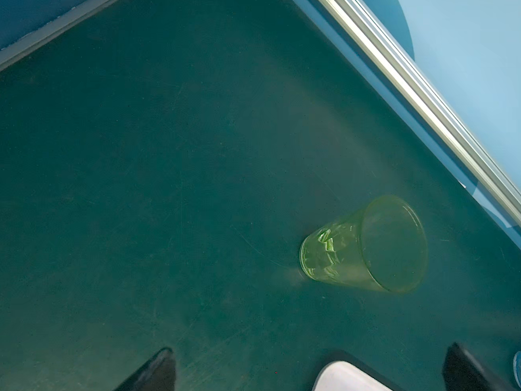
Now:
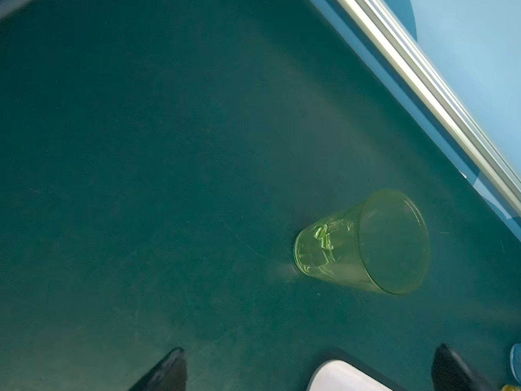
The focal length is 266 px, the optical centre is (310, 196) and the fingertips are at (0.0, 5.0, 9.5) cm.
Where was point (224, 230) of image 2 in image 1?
[234, 235]
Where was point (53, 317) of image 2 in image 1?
[79, 314]
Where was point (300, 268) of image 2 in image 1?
[306, 271]
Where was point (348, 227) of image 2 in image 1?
[351, 229]
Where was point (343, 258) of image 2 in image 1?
[347, 259]
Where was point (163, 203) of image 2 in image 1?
[179, 209]
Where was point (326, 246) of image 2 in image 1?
[330, 249]
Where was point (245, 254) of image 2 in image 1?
[254, 258]
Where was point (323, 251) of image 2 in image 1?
[327, 253]
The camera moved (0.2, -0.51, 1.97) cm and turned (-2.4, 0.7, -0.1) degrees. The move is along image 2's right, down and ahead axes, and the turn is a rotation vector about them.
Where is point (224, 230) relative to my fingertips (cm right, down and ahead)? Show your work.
Match in image 1: (234, 235)
Lens distortion: small
With the camera's turn undone = (234, 235) rotated by (2.4, -0.7, 0.1) degrees = (231, 224)
Parallax in x = 231 - 224 = 7 px, too small to triangulate
Estimated depth: about 28.6 cm
Right of the camera: about -9.3 cm
Down from the camera: about 3.4 cm
Offset = (right, down, depth) - fingertips = (-9.3, 3.4, 28.6) - (0.0, 5.0, 9.5) = (-9.3, -1.6, 19.1) cm
Would the fingertips close on that exact spot? no
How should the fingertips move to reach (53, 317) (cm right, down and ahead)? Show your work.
Match in image 1: (79, 314)
Lens distortion: small
With the camera's turn undone = (79, 314) rotated by (2.4, -0.7, 0.1) degrees = (77, 302)
Parallax in x = 77 - 53 = 24 px
Pixels from centre = 77 - 310 = -233 px
Depth = (focal length * move right - pixels from centre * move ahead) / parallax = (266 * 0.2 - (-233) * 1.97) / 24 = (53.2 - (-459.01)) / 24 = 512.21 / 24 = 21.3 cm
Right of the camera: about -20.7 cm
Down from the camera: about 9.0 cm
Offset = (right, down, depth) - fingertips = (-20.7, 9.0, 21.3) - (0.0, 5.0, 9.5) = (-20.7, 4.0, 11.8) cm
Would the fingertips close on that exact spot? no
